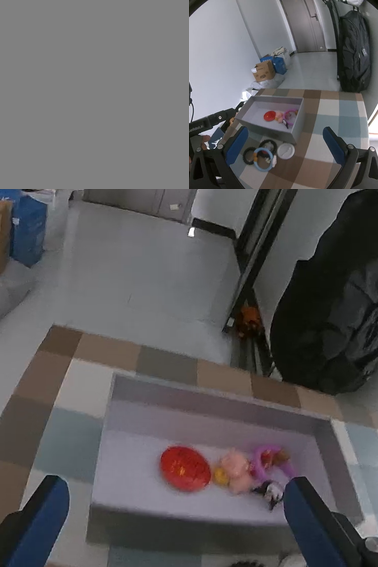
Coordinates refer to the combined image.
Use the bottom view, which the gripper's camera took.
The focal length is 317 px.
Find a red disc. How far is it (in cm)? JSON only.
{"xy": [184, 469], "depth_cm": 23.9}
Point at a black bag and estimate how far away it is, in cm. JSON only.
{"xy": [354, 297], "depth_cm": 43.8}
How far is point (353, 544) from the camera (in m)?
0.070
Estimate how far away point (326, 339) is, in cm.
51.2
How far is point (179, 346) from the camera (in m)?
1.086
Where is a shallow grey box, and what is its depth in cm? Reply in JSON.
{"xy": [330, 457], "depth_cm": 23.4}
